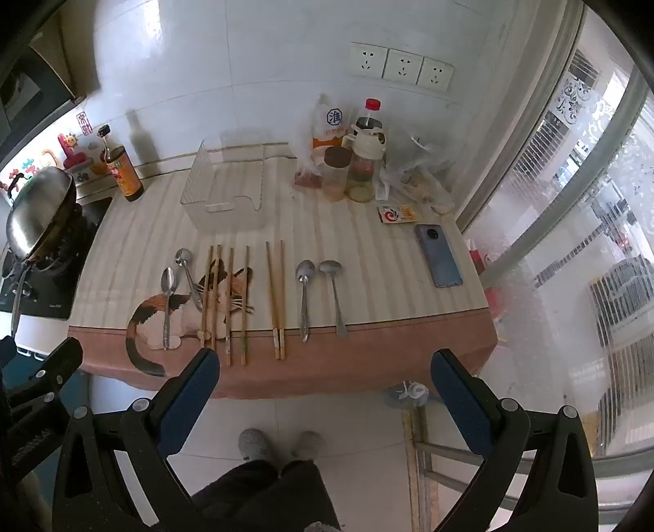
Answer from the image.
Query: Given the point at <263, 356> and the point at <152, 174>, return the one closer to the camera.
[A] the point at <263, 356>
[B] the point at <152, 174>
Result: A
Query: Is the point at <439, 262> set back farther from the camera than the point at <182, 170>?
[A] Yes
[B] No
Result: B
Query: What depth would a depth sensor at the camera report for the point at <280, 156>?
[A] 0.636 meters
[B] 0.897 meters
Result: A
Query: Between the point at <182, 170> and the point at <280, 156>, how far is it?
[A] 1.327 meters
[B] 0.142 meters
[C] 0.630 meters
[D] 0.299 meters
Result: D
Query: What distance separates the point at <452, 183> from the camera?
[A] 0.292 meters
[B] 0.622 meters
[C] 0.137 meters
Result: B
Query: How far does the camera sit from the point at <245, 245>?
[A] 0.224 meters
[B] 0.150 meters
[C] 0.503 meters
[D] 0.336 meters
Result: C
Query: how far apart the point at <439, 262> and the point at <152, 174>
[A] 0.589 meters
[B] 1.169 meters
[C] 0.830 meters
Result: C
